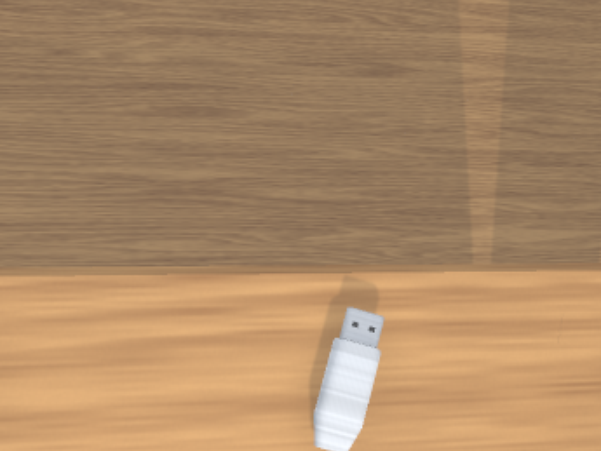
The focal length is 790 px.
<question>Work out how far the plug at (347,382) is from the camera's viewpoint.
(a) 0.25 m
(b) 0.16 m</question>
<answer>b</answer>
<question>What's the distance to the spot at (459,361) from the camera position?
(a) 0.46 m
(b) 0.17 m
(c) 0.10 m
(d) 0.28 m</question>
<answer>b</answer>
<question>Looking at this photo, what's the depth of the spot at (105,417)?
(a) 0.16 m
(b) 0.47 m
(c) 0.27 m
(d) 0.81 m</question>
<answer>a</answer>
